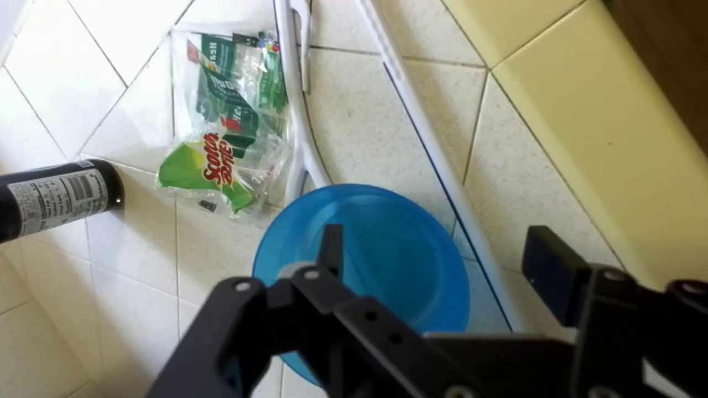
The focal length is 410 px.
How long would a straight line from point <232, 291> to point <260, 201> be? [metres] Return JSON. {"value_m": 0.169}
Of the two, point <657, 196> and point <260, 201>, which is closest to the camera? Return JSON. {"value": "point <657, 196>"}
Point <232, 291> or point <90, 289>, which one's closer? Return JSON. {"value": "point <232, 291>"}
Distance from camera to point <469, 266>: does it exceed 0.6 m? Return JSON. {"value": false}
